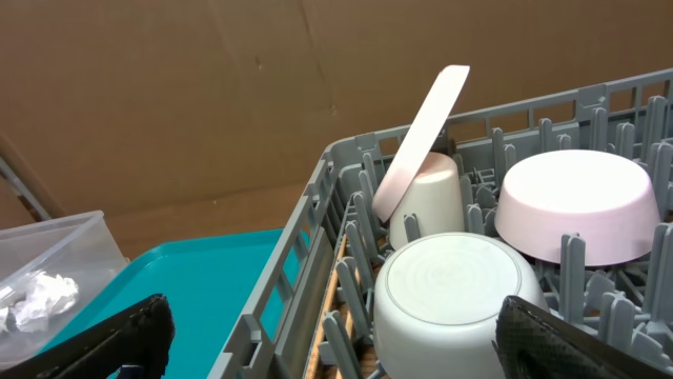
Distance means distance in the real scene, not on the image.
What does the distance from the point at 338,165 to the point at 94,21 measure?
1.676 ft

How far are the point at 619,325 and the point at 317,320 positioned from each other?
227mm

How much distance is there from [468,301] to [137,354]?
16.4cm

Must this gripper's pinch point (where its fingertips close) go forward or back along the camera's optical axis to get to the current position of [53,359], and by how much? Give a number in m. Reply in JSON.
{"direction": "back", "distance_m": 0.035}

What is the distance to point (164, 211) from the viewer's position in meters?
0.744

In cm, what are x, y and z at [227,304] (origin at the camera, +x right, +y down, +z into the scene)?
(-12.3, 13.5, 39.5)

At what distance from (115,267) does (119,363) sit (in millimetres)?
541

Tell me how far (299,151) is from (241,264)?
25.9 centimetres

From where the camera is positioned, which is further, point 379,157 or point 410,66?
point 410,66

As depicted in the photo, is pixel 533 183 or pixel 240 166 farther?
pixel 240 166

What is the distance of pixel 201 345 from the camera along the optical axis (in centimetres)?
34.6

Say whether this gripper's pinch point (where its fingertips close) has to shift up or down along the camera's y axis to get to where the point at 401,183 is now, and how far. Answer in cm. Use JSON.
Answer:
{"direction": "up", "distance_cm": 3.9}

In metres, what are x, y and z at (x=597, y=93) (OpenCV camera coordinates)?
(0.312, -0.112, 0.399)

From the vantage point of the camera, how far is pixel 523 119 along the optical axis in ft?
1.526

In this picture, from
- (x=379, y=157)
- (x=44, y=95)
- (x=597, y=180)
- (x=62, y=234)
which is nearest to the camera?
(x=597, y=180)

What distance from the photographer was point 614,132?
1.343 ft

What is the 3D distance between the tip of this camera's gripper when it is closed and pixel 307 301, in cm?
23.8

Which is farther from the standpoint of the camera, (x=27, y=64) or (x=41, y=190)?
(x=41, y=190)

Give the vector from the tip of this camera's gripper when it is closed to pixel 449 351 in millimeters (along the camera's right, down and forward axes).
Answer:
(61, 51, 83)

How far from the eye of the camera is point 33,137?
0.759 m

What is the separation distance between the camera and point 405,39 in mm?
522

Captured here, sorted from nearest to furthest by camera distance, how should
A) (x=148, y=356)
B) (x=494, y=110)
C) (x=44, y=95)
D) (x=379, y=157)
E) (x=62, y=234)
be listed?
(x=148, y=356) < (x=494, y=110) < (x=379, y=157) < (x=62, y=234) < (x=44, y=95)

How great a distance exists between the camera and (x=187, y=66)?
602 millimetres

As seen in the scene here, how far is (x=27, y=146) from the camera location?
776mm

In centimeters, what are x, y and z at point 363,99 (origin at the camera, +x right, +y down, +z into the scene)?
(5.0, -15.0, 57.8)

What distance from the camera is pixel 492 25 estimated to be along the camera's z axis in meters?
0.494

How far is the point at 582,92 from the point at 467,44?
17.8cm
